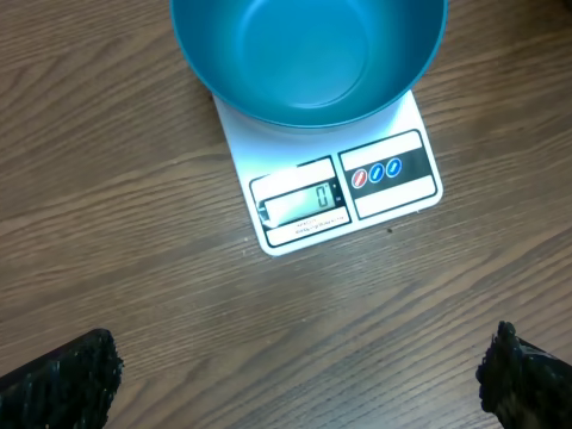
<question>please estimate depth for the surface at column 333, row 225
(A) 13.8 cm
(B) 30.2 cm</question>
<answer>B</answer>
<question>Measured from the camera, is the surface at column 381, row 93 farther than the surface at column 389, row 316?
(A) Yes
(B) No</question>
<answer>B</answer>
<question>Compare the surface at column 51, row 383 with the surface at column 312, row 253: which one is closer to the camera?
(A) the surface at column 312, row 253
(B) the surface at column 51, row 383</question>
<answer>B</answer>
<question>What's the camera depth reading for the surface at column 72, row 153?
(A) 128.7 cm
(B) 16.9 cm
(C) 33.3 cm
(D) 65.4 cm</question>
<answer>C</answer>
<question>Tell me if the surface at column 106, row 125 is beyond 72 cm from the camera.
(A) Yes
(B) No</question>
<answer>B</answer>
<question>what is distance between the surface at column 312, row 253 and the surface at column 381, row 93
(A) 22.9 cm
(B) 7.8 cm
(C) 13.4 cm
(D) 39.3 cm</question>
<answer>C</answer>
